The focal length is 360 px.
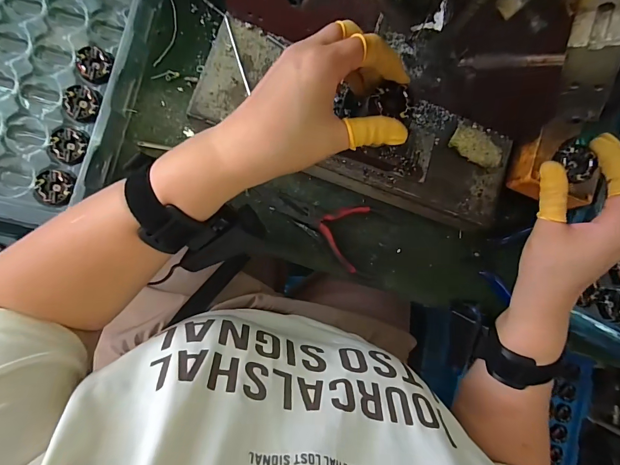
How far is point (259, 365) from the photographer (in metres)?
0.259

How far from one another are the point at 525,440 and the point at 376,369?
17.5cm

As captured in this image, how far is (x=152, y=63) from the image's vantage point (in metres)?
0.360

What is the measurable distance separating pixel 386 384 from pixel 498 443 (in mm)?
161

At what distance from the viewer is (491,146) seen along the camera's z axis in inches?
13.34

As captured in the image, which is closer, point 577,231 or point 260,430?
point 260,430

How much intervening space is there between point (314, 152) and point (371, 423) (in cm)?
18.7

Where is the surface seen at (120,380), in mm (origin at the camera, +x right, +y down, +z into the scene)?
(-120, 93, 231)

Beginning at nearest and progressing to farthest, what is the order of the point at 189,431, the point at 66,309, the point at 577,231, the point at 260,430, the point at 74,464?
1. the point at 74,464
2. the point at 189,431
3. the point at 260,430
4. the point at 66,309
5. the point at 577,231

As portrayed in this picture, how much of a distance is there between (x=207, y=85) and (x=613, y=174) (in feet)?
1.101

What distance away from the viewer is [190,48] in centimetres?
36.7

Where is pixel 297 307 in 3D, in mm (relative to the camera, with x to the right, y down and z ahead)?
(-17, 109, 522)

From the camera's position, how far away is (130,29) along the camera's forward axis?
337mm

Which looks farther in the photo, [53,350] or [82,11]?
[82,11]

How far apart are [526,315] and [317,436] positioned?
0.691 feet

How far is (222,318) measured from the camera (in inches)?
11.50

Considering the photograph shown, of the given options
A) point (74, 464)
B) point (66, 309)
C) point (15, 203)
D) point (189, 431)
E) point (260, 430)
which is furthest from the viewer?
point (15, 203)

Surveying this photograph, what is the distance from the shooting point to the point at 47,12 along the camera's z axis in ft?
1.117

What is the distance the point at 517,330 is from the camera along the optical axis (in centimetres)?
31.8

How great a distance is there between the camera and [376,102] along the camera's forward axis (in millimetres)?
253

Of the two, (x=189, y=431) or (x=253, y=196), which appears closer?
(x=189, y=431)

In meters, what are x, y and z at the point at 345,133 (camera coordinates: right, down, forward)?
(0.023, -0.065, 0.237)

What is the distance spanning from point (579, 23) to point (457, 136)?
0.192 m
